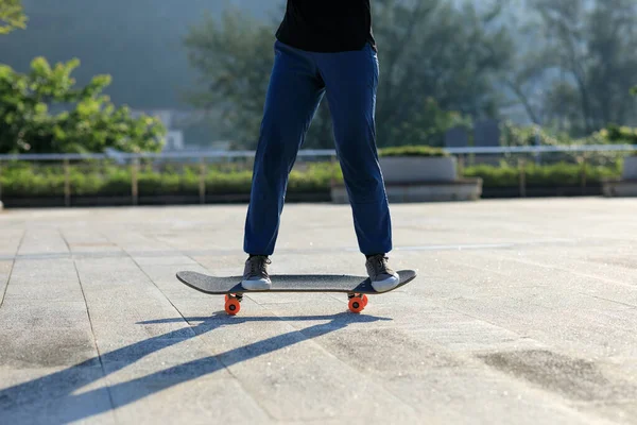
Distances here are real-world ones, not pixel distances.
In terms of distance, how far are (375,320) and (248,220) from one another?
2.23 feet

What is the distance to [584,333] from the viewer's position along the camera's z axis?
3.36m

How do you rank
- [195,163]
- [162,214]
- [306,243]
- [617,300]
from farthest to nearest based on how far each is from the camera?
1. [195,163]
2. [162,214]
3. [306,243]
4. [617,300]

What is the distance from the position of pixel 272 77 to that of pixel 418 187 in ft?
47.1

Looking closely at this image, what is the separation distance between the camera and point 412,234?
8969mm

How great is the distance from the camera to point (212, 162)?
21.4 m

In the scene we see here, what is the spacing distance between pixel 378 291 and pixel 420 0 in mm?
49137

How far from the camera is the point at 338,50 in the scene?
396cm

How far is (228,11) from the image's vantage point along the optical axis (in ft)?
180

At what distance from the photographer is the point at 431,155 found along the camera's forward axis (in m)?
18.9

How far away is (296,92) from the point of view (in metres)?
4.00

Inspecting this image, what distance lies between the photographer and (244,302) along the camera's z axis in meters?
4.39

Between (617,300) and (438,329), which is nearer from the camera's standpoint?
(438,329)

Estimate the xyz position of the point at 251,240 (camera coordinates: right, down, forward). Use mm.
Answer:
(-261, 109, 4051)

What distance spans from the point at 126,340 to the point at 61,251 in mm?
4276

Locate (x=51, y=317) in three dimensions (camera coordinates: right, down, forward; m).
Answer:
(-1.01, 0.39, 3.94)

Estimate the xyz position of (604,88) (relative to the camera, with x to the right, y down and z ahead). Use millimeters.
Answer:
(16419, -7098, 60031)

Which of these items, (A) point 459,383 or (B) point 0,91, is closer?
(A) point 459,383

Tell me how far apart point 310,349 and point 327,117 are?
48.7 metres

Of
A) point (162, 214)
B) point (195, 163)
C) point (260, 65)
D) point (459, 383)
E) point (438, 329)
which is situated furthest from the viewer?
point (260, 65)

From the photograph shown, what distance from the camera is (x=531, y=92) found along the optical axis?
229 feet

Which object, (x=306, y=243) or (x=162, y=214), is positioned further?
(x=162, y=214)

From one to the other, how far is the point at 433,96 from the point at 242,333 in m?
52.1
